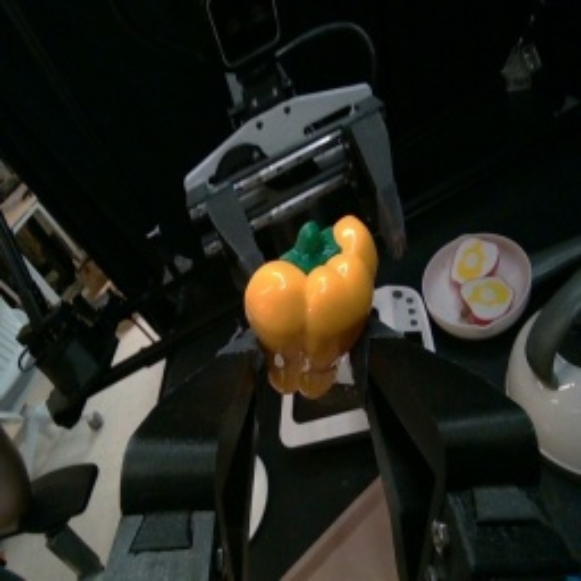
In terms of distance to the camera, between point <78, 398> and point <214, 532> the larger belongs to point <78, 398>.
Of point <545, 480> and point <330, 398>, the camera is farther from point <330, 398>.
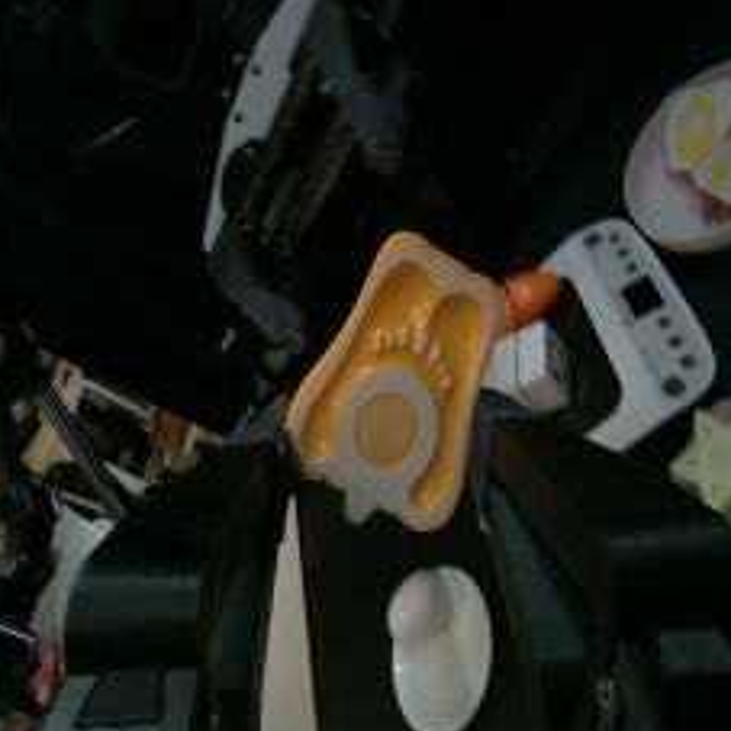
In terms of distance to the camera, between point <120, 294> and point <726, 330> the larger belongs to point <120, 294>.
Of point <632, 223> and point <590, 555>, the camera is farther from point <632, 223>.
